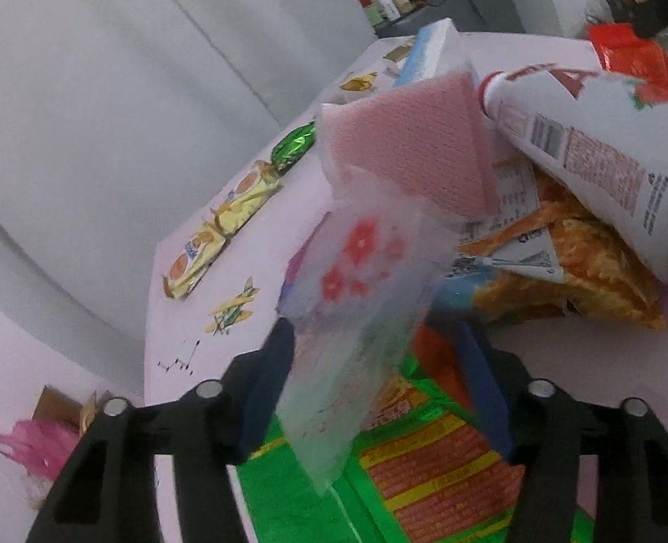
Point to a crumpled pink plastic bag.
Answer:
(43,441)

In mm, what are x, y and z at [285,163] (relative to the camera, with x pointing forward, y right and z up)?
(385, -59, 125)

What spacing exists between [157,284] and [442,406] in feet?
1.602

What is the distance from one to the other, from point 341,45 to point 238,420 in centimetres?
105.6

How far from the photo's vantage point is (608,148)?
8.1 centimetres

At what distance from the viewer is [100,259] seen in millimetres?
870

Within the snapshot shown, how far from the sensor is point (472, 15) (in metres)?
0.813

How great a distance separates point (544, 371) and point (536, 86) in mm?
133

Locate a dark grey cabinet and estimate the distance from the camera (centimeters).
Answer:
(463, 6), 78.4 centimeters

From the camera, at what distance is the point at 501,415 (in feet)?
0.225

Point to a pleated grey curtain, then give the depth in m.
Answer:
(126, 52), 0.609 m

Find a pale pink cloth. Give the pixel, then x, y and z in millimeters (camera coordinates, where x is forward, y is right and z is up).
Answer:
(412,141), at (175, 42, 71)

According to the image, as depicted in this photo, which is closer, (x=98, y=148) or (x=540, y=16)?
(x=98, y=148)

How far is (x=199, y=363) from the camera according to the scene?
11.36 inches

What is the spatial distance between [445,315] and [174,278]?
0.348 m

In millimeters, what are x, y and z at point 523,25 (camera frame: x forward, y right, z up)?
(991, 767, 1027)

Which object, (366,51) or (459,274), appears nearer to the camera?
(459,274)

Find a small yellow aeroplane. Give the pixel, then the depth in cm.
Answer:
(234,311), 29.7 cm

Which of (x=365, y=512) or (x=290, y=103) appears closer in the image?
(x=365, y=512)

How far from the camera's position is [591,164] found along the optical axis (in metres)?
0.092

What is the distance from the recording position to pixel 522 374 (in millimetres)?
76

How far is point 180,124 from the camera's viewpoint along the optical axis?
0.777 meters
